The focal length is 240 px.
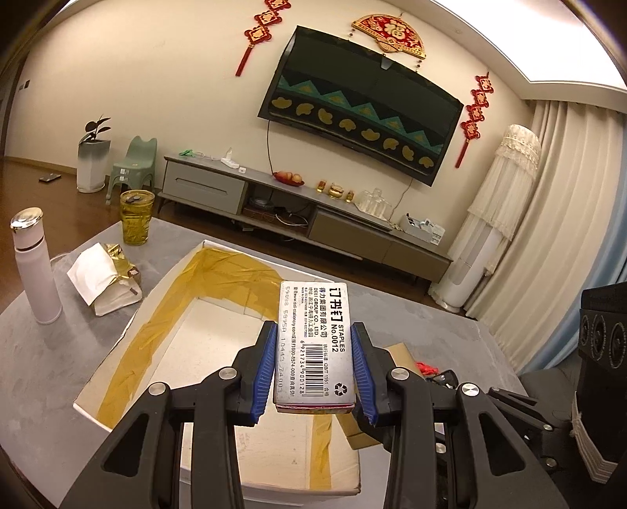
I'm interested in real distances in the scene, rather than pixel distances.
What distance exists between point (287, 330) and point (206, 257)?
0.293 metres

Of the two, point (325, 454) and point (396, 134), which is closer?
point (325, 454)

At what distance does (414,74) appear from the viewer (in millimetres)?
1247

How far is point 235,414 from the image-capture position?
6.0 centimetres

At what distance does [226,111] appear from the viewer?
1.453 meters

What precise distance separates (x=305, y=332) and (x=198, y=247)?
0.280 meters

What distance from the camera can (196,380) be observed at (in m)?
0.265

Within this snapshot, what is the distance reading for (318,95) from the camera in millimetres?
1354

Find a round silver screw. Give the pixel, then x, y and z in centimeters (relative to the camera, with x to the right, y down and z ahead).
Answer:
(225, 373), at (-2.9, 3.6, 7.1)

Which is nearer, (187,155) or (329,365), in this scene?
(329,365)

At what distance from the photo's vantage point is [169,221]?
4.886 feet

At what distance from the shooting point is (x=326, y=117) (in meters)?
1.434

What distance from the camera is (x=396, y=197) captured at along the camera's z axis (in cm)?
183.8

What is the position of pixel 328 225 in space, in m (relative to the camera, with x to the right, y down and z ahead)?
(0.104, -0.257, 1.554)

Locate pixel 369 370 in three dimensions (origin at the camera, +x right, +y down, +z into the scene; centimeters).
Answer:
(2.0, 3.7, 7.7)

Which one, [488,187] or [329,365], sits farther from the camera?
[488,187]

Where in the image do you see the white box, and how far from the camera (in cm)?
(165,352), 27.6 cm

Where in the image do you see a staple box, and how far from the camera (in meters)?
[314,341], 0.106 meters

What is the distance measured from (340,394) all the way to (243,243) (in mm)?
1592

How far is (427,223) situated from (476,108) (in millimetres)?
1225
